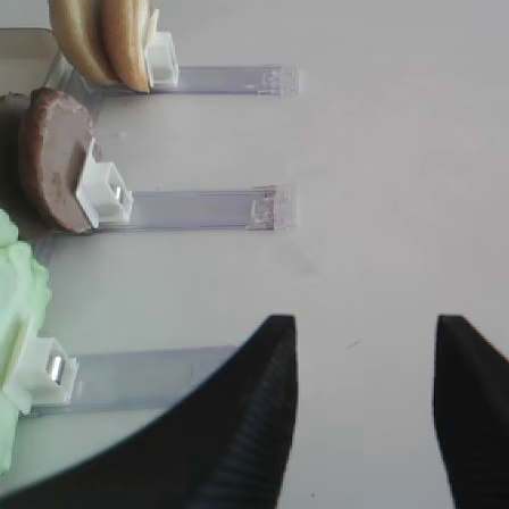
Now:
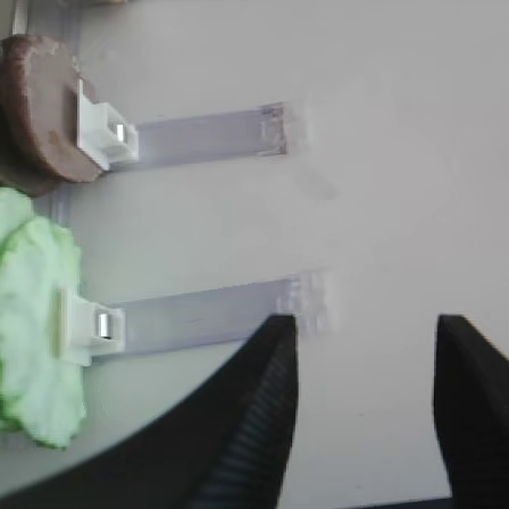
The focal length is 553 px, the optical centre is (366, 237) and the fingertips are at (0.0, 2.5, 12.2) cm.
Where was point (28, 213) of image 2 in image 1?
[13, 239]
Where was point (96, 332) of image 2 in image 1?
[47, 372]
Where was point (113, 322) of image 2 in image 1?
[65, 369]
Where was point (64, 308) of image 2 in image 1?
[20, 340]
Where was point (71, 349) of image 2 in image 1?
[15, 384]
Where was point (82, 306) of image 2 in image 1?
[39, 342]
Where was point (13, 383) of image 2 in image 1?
out of view
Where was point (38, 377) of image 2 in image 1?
out of view
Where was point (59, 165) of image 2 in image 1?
[54, 205]
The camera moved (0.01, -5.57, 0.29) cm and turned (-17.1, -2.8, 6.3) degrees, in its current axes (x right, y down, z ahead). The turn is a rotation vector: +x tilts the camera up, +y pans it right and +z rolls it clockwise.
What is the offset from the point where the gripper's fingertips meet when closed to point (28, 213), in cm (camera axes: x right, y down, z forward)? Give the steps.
Match in image 1: (13, 239)
Lens distortion: small
Corrected for the turn = (13, 239) rotated by (17.1, 2.8, -6.3) degrees = (32, 110)
Parallax in y = 110 - 213 = -103 px
Pixels from centre = 110 - 237 = -127 px
Depth = (focal length × move down - pixels from centre × move ahead) / parallax = (553 × (-5.57) - (-127) × 0.29) / (-103) = (-3080.21 - (-36.83)) / (-103) = -3043.38 / (-103) = 29.5 cm
Right of the camera ≈ -17.8 cm
Down from the camera ≈ -1.3 cm
From the fingertips = (right, down, depth) - fingertips = (-17.8, -1.3, 29.5) - (0.0, 2.5, 12.2) = (-17.8, -3.8, 17.3) cm
Would closing now pinch that exact spot? no
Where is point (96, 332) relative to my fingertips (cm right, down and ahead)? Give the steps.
Match in image 1: (47, 372)
Lens distortion: small
Corrected for the turn = (47, 372) rotated by (17.1, 2.8, -6.3) degrees = (99, 234)
Parallax in y = 234 - 332 = -98 px
Pixels from centre = 234 - 237 = -3 px
Depth = (focal length × move down - pixels from centre × move ahead) / parallax = (553 × (-5.57) - (-3) × 0.29) / (-98) = (-3080.21 - (-0.87)) / (-98) = -3079.34 / (-98) = 31.4 cm
Right of the camera = (x - centre x) × depth / focal length = (96 - 366) × 31.4 / 553 = -15.3 cm
Down from the camera = (y - centre y) × depth / focal length = (332 - 237) × 31.4 / 553 = 5.4 cm
From the fingertips = (right, down, depth) - fingertips = (-15.3, 5.4, 31.4) - (0.0, 2.5, 12.2) = (-15.3, 2.9, 19.2) cm
Would closing now pinch that exact spot? no
